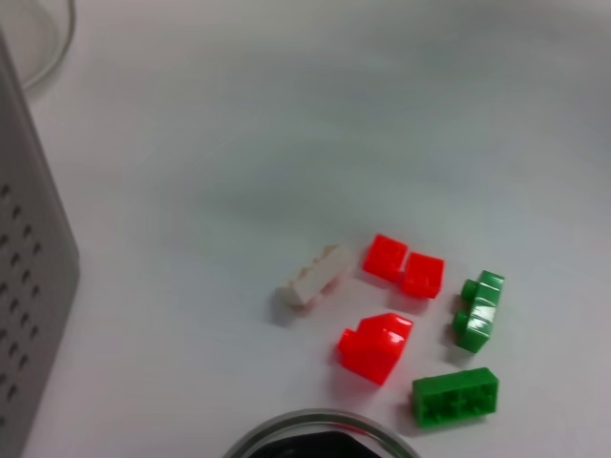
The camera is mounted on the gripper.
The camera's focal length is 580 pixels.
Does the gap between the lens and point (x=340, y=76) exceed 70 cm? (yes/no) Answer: No
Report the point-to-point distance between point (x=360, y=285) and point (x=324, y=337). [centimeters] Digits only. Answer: 3.1
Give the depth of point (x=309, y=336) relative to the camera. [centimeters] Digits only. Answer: 24.7
